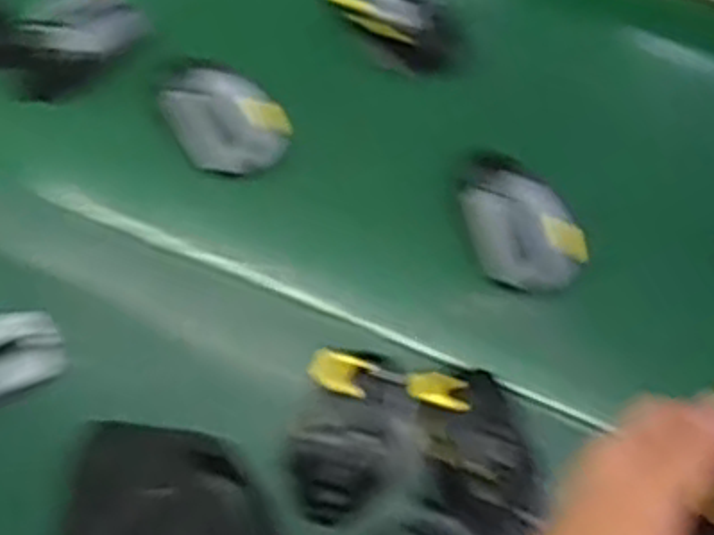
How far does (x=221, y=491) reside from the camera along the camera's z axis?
26.58 inches

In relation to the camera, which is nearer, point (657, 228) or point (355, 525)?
point (355, 525)

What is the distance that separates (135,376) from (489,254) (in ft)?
0.919

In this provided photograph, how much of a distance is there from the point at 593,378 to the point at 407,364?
15.00 inches

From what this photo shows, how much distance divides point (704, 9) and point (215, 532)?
58.8 cm

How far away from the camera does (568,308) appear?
1022mm

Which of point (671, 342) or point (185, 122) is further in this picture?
point (671, 342)

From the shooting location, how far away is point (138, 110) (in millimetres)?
807

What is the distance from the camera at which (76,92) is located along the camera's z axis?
0.804 meters

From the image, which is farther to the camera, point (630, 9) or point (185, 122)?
point (630, 9)

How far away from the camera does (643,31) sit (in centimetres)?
89.4

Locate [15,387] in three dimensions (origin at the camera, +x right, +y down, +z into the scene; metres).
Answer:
(-0.247, 0.087, 0.726)

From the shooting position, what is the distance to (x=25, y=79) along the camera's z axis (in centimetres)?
79.9

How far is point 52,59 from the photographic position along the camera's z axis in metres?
0.804

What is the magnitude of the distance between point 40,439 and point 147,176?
22.4 cm

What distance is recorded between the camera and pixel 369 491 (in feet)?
2.255

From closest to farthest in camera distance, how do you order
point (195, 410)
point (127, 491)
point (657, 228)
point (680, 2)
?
1. point (127, 491)
2. point (195, 410)
3. point (680, 2)
4. point (657, 228)

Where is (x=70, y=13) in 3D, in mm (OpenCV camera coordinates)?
(-233, -207, 817)

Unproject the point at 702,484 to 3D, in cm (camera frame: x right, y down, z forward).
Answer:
(13.4, 8.4, 39.4)

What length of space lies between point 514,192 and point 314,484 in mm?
258

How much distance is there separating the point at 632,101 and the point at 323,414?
439mm

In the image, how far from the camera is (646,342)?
39.71 inches

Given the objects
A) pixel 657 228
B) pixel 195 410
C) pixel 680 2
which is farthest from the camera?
pixel 657 228
